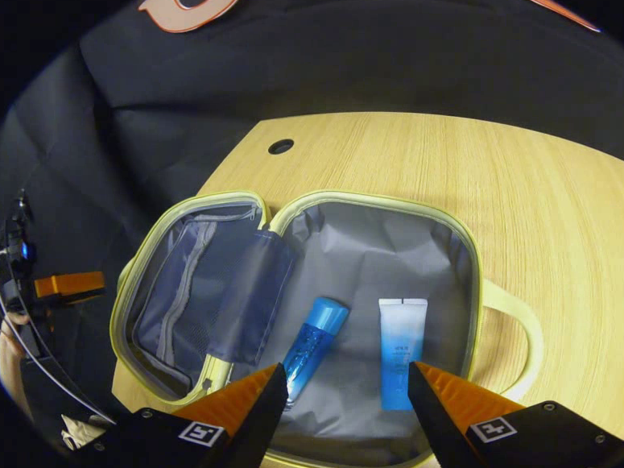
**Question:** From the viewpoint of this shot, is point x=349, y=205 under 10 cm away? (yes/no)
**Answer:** No

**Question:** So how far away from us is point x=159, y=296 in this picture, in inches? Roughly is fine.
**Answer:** 12 in

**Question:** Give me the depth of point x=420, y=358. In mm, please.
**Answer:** 196 mm

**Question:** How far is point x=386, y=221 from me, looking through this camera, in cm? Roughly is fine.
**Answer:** 27 cm

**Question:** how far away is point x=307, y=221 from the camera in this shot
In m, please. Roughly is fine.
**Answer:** 0.31 m

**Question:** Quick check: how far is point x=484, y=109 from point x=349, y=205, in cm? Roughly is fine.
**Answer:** 37 cm

